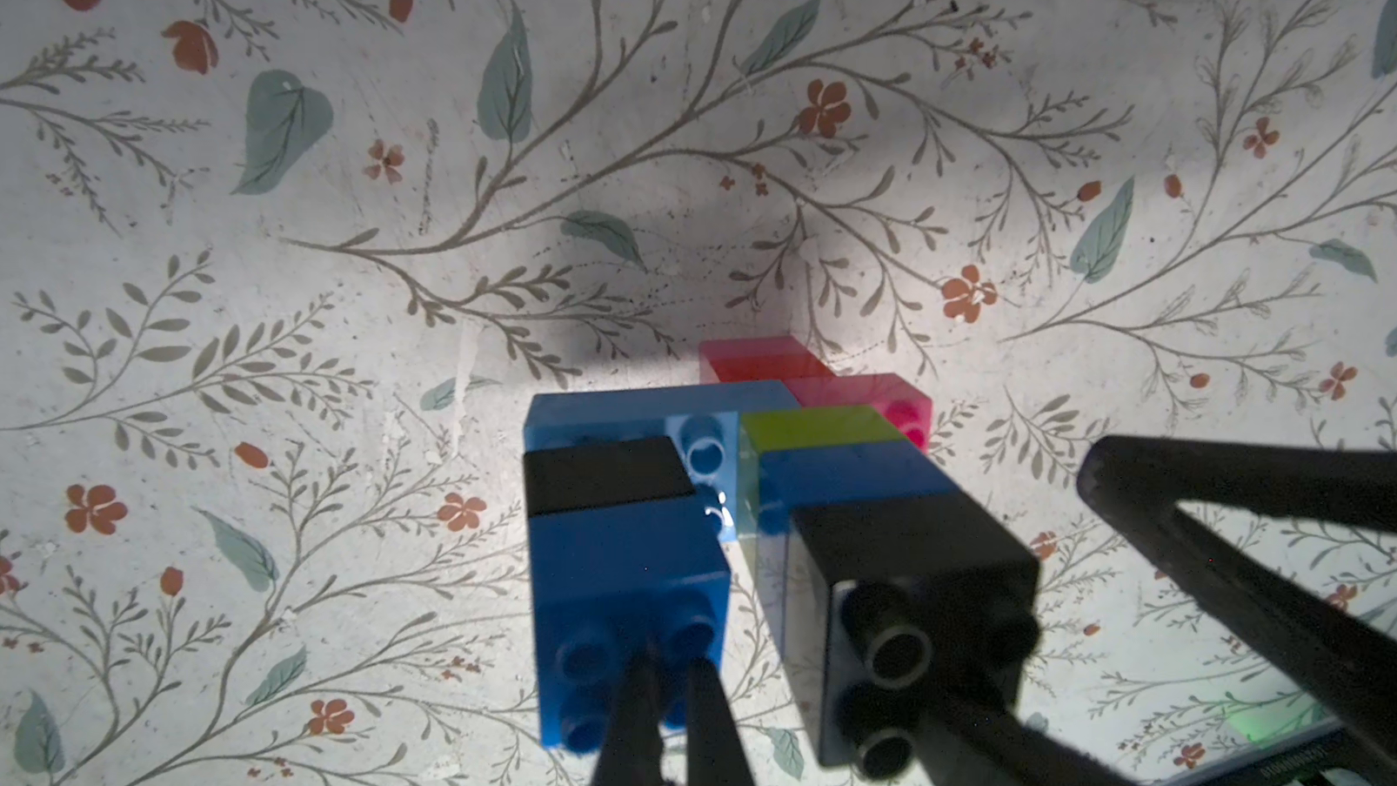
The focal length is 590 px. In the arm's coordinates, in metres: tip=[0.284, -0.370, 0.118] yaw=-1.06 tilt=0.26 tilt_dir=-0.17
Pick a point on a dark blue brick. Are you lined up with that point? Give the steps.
Dark blue brick: at (630, 586)
Going straight down, the gripper lands at: (635, 436)
Offset right in the image ≈ -0.009 m
Offset up in the image ≈ 0.020 m (measured in the arm's xy plane; from this camera angle, the point appears below the landing spot)
Image right, in the arm's axes = (cos(yaw), sin(yaw)) = (cos(-1.06), sin(-1.06)) = (0.489, -0.872)
Image up, in the arm's axes = (-sin(yaw), cos(yaw)) = (0.872, 0.489)
Move = offset right × image right + offset up × image up = -0.009 × (0.489, -0.872) + 0.020 × (0.872, 0.489) = (0.013, 0.018) m
New position = tip + move = (0.284, -0.370) + (0.013, 0.018) = (0.297, -0.352) m
Distance to move = √(0.013² + 0.018²) = 0.022 m
Lined up (within 0.02 m)? 0.022 ≥ 0.02, so no
